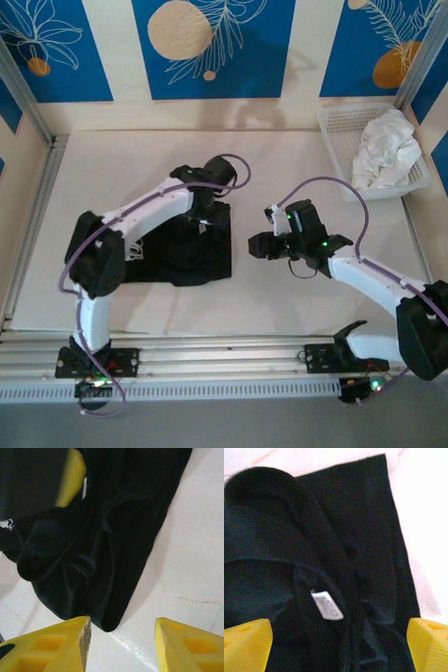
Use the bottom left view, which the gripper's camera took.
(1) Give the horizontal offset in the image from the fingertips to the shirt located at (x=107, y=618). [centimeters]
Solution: left by 1.7 cm
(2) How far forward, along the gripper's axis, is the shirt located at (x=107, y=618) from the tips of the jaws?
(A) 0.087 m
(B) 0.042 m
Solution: A
